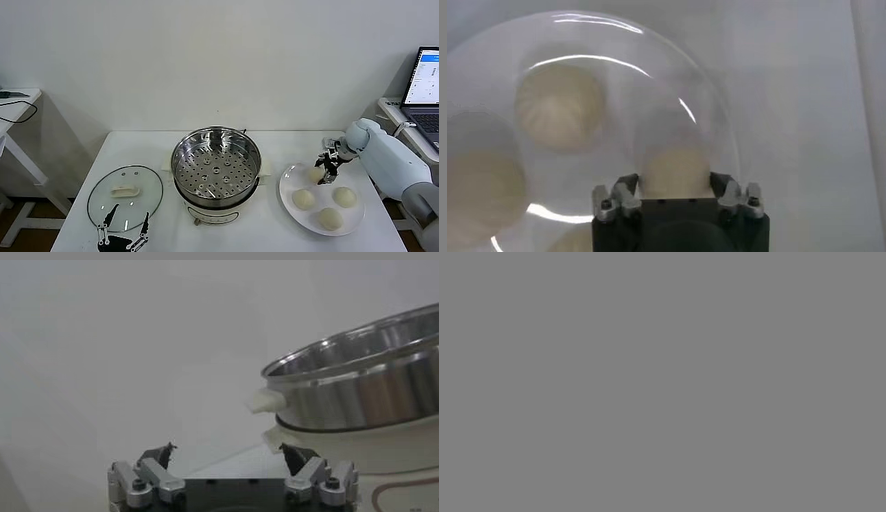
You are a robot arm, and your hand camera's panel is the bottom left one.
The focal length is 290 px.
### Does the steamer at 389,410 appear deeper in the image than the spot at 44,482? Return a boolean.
False

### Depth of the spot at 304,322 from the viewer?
The camera is 0.749 m from the spot at 304,322.

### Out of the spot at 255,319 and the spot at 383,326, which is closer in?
The spot at 383,326 is in front.

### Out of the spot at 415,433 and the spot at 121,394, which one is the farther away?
Probably the spot at 121,394.

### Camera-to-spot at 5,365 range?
0.635 m or so.

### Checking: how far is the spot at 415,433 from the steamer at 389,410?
~0.036 m

